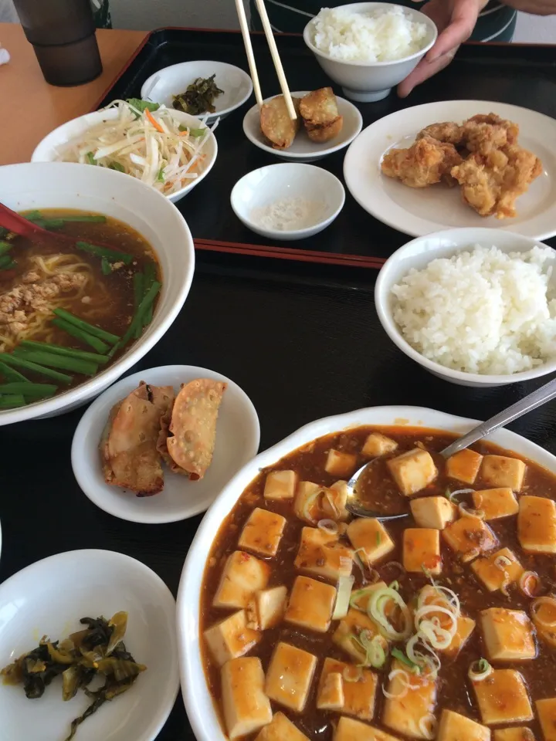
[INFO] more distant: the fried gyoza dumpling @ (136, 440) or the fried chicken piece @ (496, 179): fried chicken piece
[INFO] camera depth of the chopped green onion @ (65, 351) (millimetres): 459
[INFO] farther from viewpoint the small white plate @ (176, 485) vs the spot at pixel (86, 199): spot at pixel (86, 199)
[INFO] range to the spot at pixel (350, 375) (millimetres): 490
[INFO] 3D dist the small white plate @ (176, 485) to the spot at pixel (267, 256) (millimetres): 201
